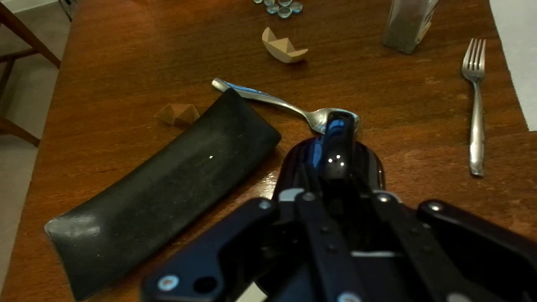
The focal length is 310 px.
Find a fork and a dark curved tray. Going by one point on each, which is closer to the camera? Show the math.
Fork: pixel (474, 57), depth ≈ 38.9 cm
Dark curved tray: pixel (114, 230), depth ≈ 32.6 cm
Compare the depths: 32.6 < 38.9
Answer: dark curved tray
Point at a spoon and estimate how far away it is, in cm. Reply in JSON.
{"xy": [316, 118], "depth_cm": 37.6}
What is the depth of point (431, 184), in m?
0.332
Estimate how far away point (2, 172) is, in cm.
128.8
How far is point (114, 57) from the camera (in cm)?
47.6
